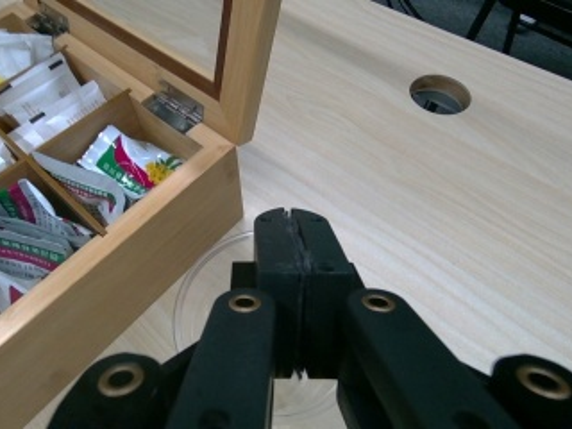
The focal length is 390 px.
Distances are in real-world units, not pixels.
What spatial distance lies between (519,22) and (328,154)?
121.5 cm

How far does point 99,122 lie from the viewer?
0.726ft

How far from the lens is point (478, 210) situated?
0.280 m

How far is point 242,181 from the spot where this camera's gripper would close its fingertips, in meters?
0.180

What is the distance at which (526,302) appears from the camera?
0.245 meters

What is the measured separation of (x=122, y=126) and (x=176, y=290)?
10.9 centimetres

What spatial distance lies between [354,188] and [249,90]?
0.126 meters

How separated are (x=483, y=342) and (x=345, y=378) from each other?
0.189 m

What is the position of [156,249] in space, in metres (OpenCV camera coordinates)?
(-0.070, 0.019, 0.204)

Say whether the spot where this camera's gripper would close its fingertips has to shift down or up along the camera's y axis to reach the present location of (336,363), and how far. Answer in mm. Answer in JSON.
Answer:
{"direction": "down", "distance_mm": 24}

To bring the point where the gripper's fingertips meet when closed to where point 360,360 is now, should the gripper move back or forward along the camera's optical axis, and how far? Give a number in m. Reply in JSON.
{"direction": "back", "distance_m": 0.048}

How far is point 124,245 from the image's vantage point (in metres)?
0.178

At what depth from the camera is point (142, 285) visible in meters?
0.213

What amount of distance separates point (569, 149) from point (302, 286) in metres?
0.321

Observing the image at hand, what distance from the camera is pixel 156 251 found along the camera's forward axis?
0.205m

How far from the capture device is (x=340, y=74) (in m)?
0.353

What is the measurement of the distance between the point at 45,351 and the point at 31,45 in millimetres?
208

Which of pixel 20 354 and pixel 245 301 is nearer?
pixel 245 301

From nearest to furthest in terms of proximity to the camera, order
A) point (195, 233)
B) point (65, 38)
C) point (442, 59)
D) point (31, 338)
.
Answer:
point (31, 338), point (195, 233), point (65, 38), point (442, 59)

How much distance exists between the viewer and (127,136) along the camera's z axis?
8.74 inches

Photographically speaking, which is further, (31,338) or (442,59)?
(442,59)

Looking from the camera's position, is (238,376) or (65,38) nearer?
(238,376)

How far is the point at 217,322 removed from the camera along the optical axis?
0.212 ft

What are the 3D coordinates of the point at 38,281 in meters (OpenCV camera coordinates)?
(-0.112, 0.030, 0.166)

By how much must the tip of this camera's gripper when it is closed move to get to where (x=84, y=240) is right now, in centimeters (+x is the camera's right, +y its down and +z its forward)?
(-9.3, 0.6, 6.0)

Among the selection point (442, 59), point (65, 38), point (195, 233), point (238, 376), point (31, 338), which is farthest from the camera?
point (442, 59)

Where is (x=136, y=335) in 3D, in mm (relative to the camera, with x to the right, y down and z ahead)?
(-90, 72, 225)
